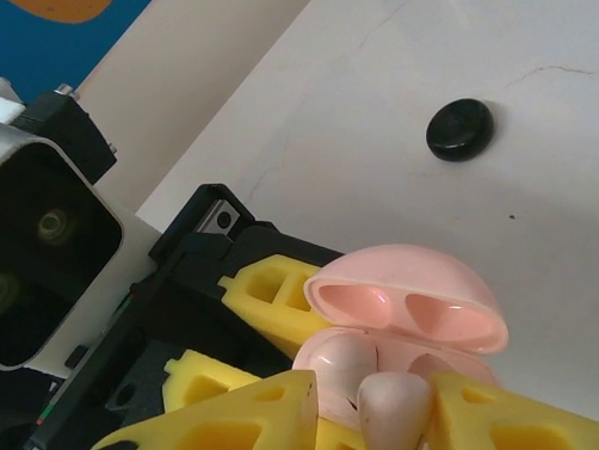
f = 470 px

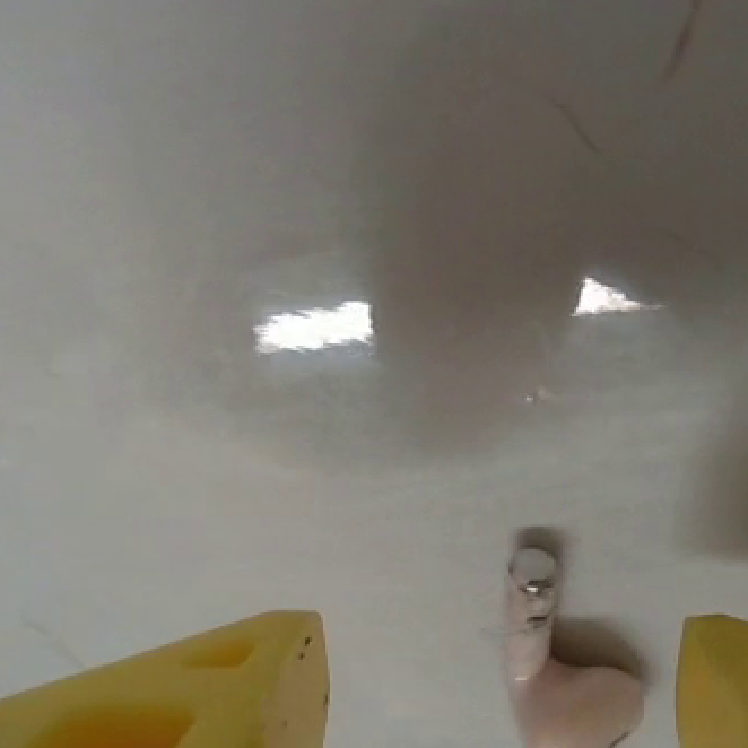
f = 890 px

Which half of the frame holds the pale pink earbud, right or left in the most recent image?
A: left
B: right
B

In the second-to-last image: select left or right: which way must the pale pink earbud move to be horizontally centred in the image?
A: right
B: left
B

